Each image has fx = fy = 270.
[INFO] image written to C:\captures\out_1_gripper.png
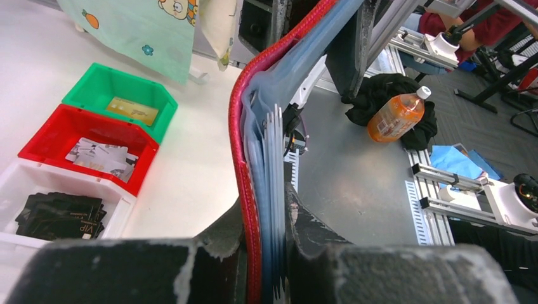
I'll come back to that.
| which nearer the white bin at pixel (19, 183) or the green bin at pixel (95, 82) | The white bin. |
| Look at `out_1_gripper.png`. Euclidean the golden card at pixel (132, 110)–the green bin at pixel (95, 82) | 3.5 inches. |
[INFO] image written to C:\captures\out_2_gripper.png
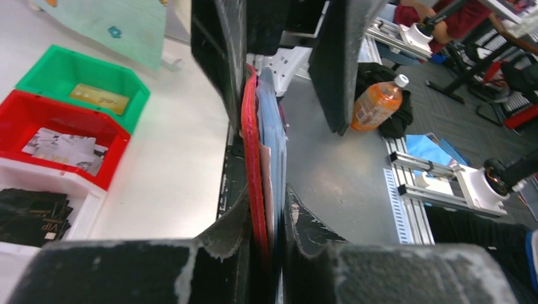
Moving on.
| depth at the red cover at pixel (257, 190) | 3.4 inches. |
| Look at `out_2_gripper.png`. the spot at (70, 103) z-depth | 18.3 inches. |
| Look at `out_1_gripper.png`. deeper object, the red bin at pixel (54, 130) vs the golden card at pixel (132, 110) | The golden card. |
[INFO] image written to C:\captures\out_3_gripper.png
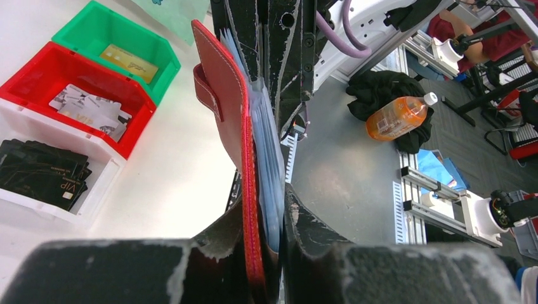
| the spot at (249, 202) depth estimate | 3.5 inches. |
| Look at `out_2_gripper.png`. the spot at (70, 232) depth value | 15.8 inches. |
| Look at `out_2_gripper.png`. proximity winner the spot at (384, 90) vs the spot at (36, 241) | The spot at (36, 241). |
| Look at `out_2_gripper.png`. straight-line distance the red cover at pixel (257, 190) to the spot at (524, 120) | 189.9 inches. |
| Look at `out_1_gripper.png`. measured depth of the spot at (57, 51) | 25.2 inches. |
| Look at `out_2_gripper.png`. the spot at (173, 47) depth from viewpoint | 28.7 inches. |
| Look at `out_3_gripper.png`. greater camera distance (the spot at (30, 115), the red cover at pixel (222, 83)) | The spot at (30, 115). |
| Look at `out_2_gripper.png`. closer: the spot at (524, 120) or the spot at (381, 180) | The spot at (381, 180). |
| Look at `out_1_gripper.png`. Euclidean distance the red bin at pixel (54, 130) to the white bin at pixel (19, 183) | 4.1 inches. |
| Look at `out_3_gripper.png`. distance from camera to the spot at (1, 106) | 14.5 inches. |
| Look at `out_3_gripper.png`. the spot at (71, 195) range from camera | 16.3 inches. |
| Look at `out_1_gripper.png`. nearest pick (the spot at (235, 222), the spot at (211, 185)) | The spot at (235, 222). |
